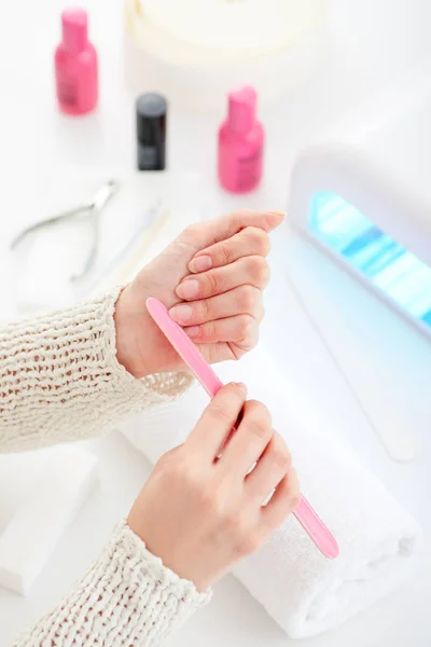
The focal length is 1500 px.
width (the pink bottle cap seen at [242, 109]) - 1.9 centimetres
the black nail polish bottle seen at [151, 132] width, estimated - 2.1 centimetres
estimated width of the white rolled towel seen at [327, 490] - 9.7 centimetres
the pink nail polish bottle seen at [75, 65] breadth - 3.1 centimetres
length estimate for the pink nail polish bottle seen at [75, 65] - 7.9 centimetres
more distant: the pink nail file or the pink bottle cap seen at [242, 109] - The pink bottle cap
